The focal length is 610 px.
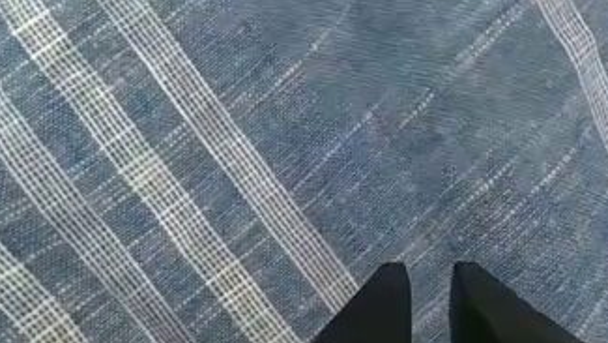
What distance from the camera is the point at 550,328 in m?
0.075

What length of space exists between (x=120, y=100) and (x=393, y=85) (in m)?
0.060

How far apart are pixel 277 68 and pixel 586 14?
7.5 cm

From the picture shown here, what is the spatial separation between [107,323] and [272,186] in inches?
1.78

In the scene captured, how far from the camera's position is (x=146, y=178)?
0.443ft

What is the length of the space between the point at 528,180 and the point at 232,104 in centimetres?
7.0

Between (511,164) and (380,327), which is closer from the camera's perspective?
(380,327)

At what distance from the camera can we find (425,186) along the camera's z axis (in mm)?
136

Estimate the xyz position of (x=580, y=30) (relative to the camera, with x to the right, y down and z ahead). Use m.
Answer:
(0.067, -0.034, 0.140)

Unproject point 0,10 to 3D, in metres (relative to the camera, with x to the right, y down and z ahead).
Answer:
(-0.064, -0.034, 0.136)

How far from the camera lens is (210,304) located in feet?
0.439

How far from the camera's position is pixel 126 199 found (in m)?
0.135

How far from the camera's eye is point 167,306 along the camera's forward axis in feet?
0.437

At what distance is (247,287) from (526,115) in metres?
0.075

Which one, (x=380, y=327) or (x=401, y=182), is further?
(x=401, y=182)

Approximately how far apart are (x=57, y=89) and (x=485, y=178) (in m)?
0.096

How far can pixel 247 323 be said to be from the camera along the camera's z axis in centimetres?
13.4

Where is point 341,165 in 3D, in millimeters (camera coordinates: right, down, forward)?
(9, -1, 136)

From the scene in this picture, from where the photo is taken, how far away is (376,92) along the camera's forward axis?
0.451 ft

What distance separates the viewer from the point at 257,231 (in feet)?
0.443
